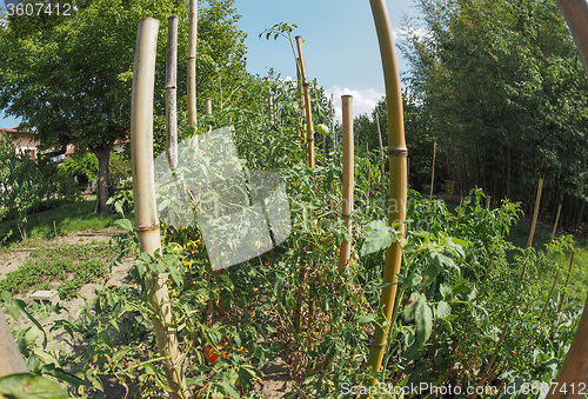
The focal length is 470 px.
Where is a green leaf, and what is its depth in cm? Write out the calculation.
Position in the image: (423, 320)
Endpoints: (423, 296), (423, 343)
Span in pixels = 343 - 296 = 47 px
Physical span ≈ 12.0 cm
Depth = focal length × physical span / span in pixels = 470 × 12.0 / 47 = 120.0 cm
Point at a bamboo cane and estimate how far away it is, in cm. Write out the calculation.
Position in the image: (346, 178)
Endpoints: (341, 270), (348, 95)
Span in pixels = √((348 - 341)² + (270 - 95)²) = 175 px
Physical span ≈ 63.1 cm
Depth = focal length × physical span / span in pixels = 470 × 63.1 / 175 = 169.5 cm
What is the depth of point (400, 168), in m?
1.42
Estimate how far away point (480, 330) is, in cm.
190.0
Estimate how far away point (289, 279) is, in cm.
194.5
